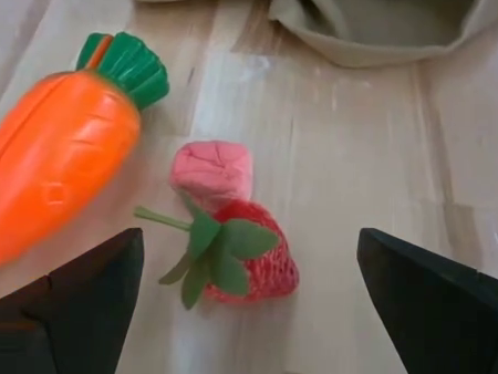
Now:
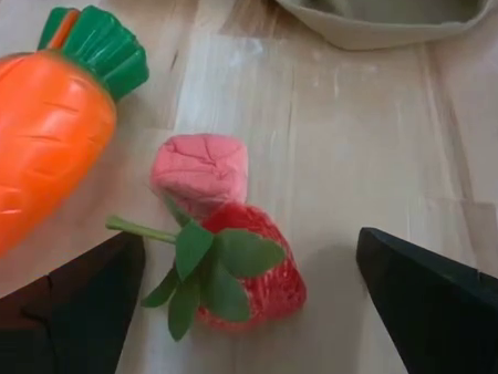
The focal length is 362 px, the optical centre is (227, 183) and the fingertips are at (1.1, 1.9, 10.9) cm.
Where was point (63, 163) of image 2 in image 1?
[97, 163]
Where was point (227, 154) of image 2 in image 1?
[235, 158]
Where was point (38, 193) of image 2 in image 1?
[77, 187]
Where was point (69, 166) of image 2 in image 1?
[102, 166]
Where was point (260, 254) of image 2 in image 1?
[258, 240]
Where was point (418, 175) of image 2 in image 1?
[405, 180]
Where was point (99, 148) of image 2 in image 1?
[126, 151]
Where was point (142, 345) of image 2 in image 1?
[157, 315]
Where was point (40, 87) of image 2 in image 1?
[79, 101]
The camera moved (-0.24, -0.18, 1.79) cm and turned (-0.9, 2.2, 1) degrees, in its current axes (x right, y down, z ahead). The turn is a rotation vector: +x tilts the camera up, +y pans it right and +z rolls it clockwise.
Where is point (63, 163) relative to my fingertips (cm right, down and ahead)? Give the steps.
Match in image 1: (97, 163)
Lens distortion: small
Without the rotation = (97, 163) rotated by (0.9, -2.2, -1) degrees = (81, 159)
Disparity in x = 81 - 63 = 18 px
Pixels from centre = 81 - 227 = -146 px
Depth = (focal length * move right - pixels from centre * move ahead) / disparity = (362 * (-0.24) - (-146) * 1.79) / 18 = (-86.88 - (-261.34)) / 18 = 174.46 / 18 = 9.7 cm
Right of the camera = (x - centre x) * depth / focal length = (63 - 227) * 9.7 / 362 = -4.4 cm
Down from the camera = (y - centre y) * depth / focal length = (163 - 183) * 9.7 / 362 = -0.5 cm
Offset = (right, down, depth) - fingertips = (-4.4, -0.5, 9.7) - (1.1, 1.9, 10.9) = (-5.5, -2.4, -1.2) cm
Is that point where the fingertips would close? no
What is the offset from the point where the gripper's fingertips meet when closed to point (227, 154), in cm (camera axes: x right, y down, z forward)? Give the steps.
Match in image 1: (235, 158)
Lens distortion: small
Without the rotation = (235, 158) rotated by (0.9, -2.2, -1) degrees = (221, 152)
Disparity in x = 221 - 227 = -6 px, too small to triangulate
Depth ≈ 10.4 cm
Right of the camera = (x - centre x) * depth / focal length = (227 - 227) * 10.4 / 362 = 0.0 cm
Down from the camera = (y - centre y) * depth / focal length = (154 - 183) * 10.4 / 362 = -0.8 cm
Offset = (right, down, depth) - fingertips = (0.0, -0.8, 10.4) - (1.1, 1.9, 10.9) = (-1.1, -2.7, -0.5) cm
Is that point where the fingertips would close? no
